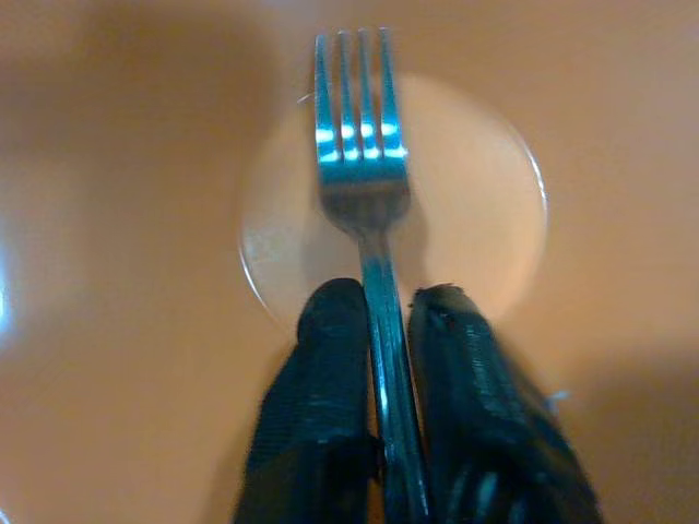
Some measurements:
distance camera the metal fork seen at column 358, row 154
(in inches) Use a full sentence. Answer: The metal fork seen at column 358, row 154 sits 4.5 inches from the camera.
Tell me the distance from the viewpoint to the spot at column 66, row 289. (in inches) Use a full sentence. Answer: In this image, the depth of the spot at column 66, row 289 is roughly 4.1 inches.
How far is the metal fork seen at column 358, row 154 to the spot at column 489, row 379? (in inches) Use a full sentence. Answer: The 3D distance between the metal fork seen at column 358, row 154 and the spot at column 489, row 379 comes to 2.8 inches.
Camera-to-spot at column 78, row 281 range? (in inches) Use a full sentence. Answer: Looking through the camera, the spot at column 78, row 281 is about 4.2 inches away.
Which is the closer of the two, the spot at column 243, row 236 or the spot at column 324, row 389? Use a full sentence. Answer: Between the spot at column 243, row 236 and the spot at column 324, row 389, the lens is nearest to the spot at column 324, row 389.
